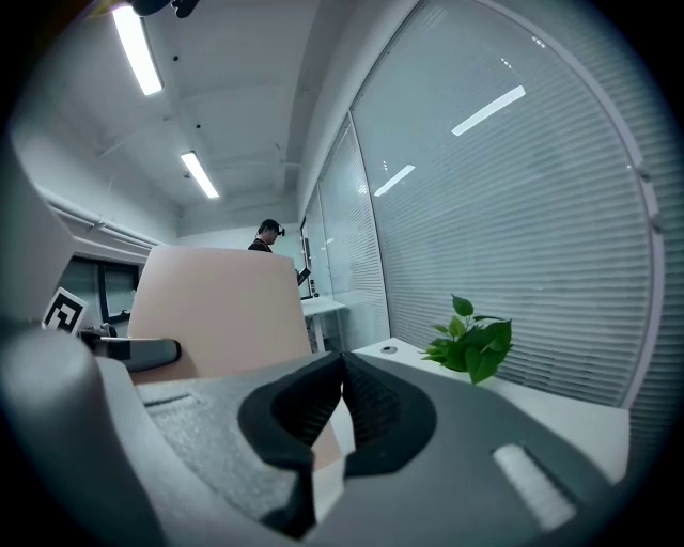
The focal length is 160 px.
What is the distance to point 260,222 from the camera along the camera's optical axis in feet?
12.112

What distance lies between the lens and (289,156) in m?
2.760

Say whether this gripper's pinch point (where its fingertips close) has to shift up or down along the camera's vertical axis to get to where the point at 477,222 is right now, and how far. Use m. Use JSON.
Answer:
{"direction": "up", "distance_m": 0.216}

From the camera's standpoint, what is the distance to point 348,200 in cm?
125.7

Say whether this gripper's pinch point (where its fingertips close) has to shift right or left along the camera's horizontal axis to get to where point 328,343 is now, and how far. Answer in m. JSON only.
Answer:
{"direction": "left", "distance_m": 0.238}

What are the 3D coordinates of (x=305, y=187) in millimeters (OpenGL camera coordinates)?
(-713, 1585, -2747)

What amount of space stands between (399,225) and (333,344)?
80.67 inches

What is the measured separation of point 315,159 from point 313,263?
5.580 ft

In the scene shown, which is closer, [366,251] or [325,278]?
[366,251]

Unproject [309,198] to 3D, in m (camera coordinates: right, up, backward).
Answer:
(-0.575, 1.258, -2.543)

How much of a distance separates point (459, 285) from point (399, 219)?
1.409 ft

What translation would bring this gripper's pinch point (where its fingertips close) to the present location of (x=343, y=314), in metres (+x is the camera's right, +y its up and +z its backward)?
(0.008, -0.408, -1.625)

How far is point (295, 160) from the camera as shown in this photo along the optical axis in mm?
2930

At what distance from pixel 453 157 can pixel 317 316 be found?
1603 millimetres

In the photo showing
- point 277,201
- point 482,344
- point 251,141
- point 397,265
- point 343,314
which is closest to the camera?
point 482,344

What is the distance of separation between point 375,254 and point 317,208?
1.540 meters

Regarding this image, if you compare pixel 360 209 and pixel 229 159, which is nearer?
pixel 360 209

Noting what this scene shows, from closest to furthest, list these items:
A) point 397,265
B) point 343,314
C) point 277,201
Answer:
point 397,265
point 343,314
point 277,201

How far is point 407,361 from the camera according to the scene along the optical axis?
18.63 inches

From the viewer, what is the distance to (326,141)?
1.534m

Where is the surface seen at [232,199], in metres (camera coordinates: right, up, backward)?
(-2.864, 1.897, -3.463)

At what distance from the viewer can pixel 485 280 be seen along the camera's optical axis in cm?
42.3

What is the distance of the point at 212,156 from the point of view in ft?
6.564

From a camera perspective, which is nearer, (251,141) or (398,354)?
(398,354)

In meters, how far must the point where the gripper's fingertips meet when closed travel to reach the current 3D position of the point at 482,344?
0.312

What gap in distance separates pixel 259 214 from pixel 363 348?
420.0 cm

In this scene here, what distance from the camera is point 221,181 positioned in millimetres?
2768
